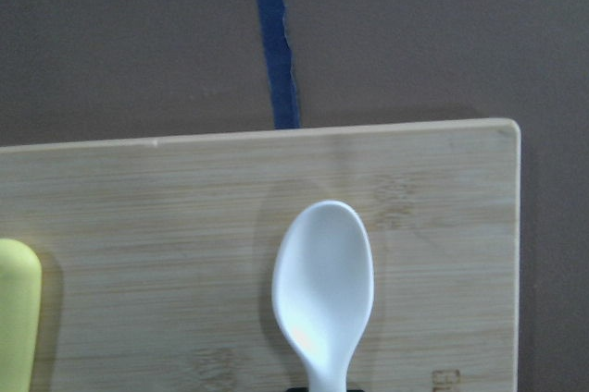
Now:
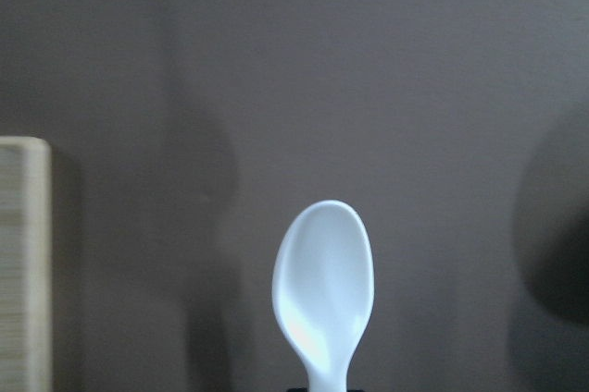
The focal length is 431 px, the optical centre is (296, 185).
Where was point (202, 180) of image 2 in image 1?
out of view
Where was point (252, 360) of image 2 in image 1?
out of view
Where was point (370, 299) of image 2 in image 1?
moved
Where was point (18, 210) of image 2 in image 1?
[512, 204]
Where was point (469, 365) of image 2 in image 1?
out of view
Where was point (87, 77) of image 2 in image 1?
[553, 44]
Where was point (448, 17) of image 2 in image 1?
out of view
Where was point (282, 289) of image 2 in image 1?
moved
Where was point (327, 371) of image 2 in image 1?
moved
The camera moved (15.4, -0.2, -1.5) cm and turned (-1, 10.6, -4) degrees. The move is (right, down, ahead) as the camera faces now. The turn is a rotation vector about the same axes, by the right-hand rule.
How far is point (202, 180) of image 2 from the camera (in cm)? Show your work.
Same point in image 1: out of view, so can't triangulate
Estimated depth: about 19.7 cm
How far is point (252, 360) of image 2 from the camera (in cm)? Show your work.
Same point in image 1: out of view, so can't triangulate
Estimated depth: about 21.3 cm
